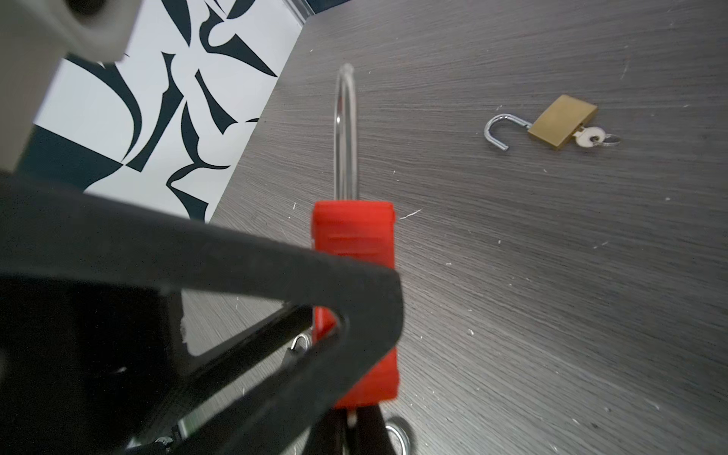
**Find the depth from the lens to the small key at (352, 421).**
approx. 67 millimeters

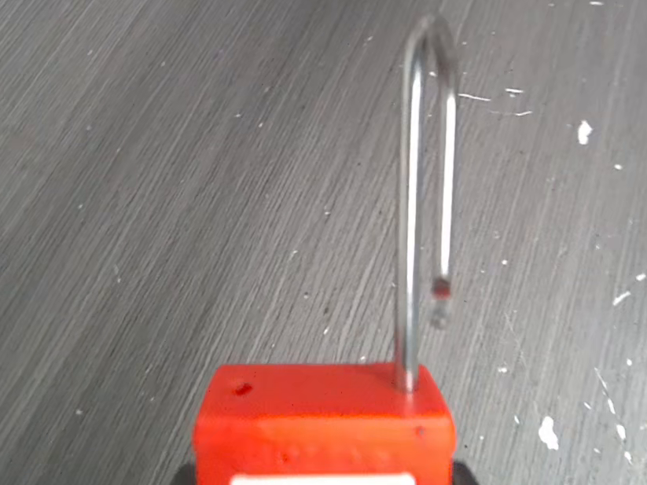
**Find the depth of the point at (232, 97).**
approx. 288 millimeters

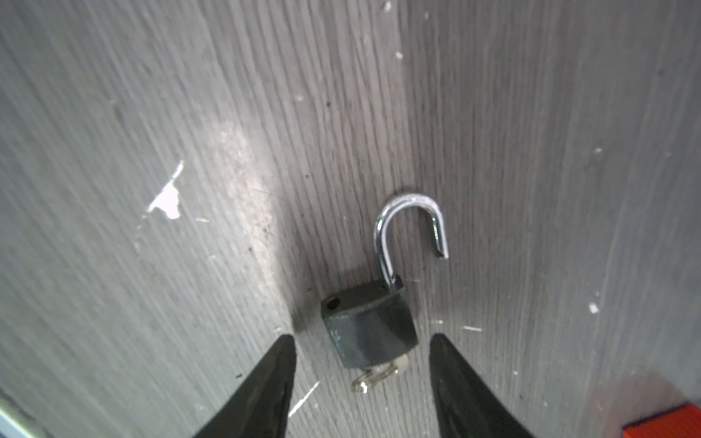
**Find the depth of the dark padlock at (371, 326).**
approx. 89 millimeters

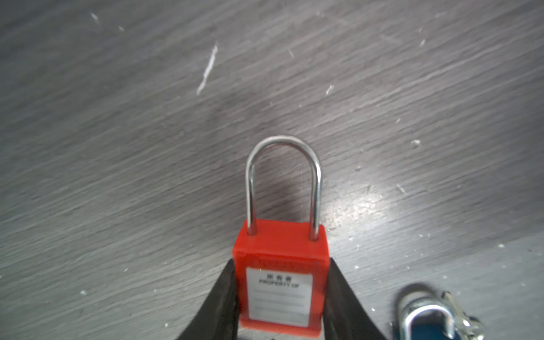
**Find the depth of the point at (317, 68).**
approx. 94 millimeters

